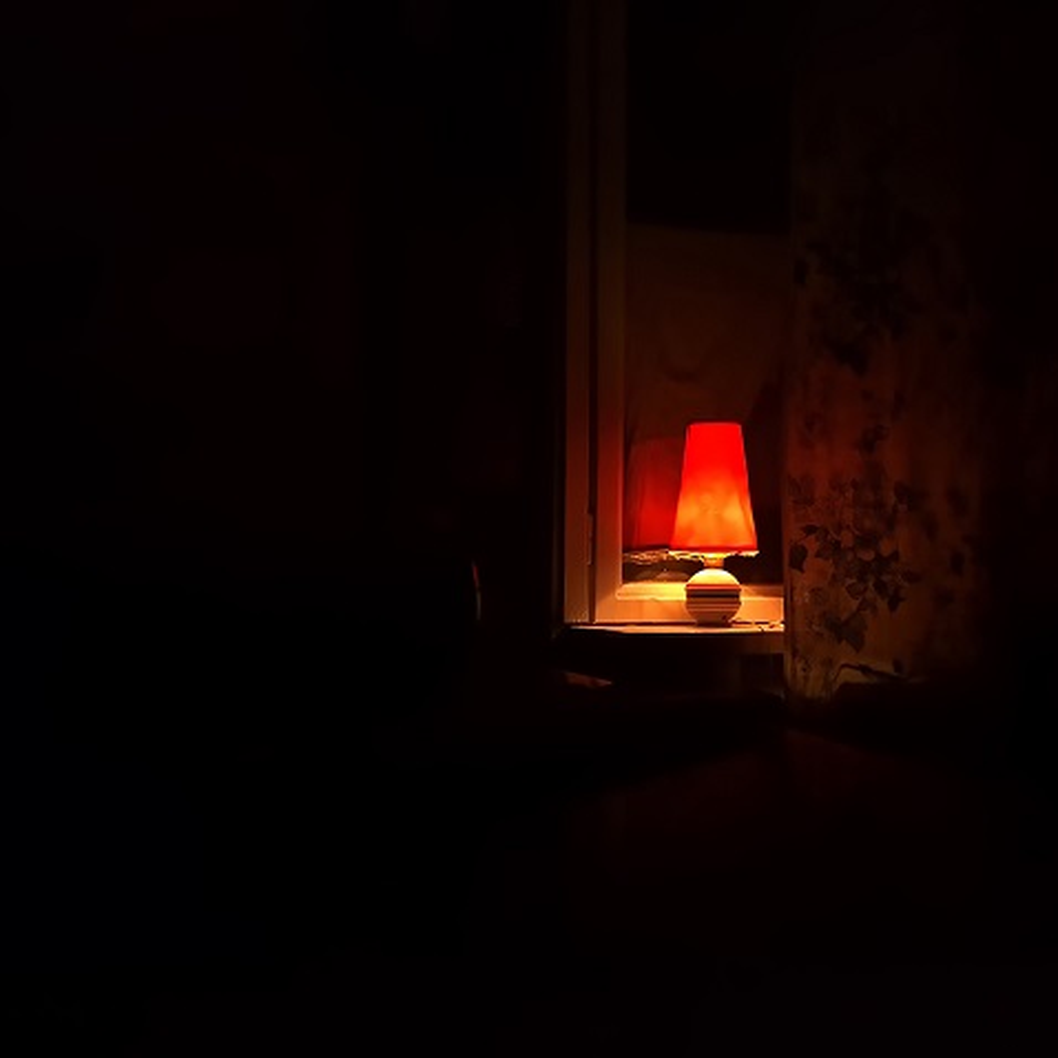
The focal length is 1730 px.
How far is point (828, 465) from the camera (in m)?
2.133
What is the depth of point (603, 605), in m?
2.879
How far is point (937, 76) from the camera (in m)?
1.963
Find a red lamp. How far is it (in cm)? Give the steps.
Pixel: (713, 519)
Edge pixels: (711, 623), (716, 423)
Size in pixels = sqrt((716 - 711)**2 + (623 - 423)**2) = 200 px
Physical size ~ 32.0 cm
Depth = focal length * physical size / size in pixels = 1730 * 32.0 / 200 = 276.8 cm
